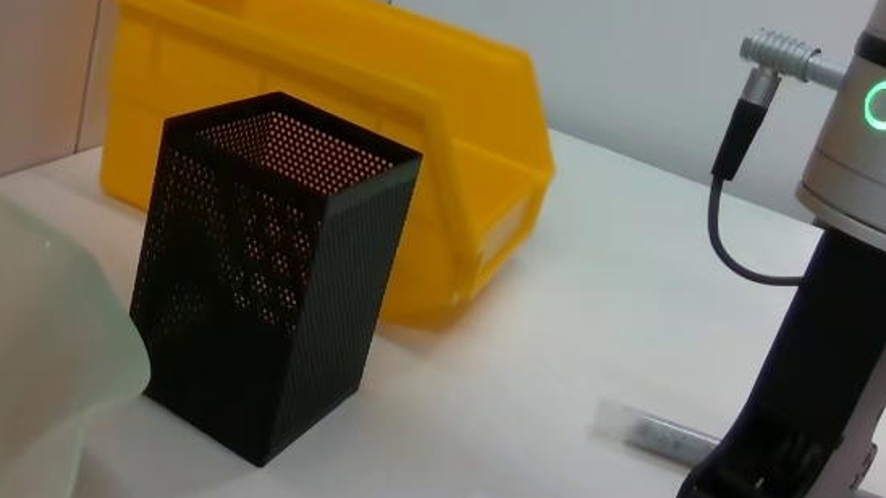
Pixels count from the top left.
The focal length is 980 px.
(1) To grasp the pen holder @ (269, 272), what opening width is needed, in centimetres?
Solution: 9.9
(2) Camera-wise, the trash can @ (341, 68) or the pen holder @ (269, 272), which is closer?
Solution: pen holder
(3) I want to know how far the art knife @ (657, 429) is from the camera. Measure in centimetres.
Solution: 42.4
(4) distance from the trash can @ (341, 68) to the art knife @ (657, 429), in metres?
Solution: 0.206
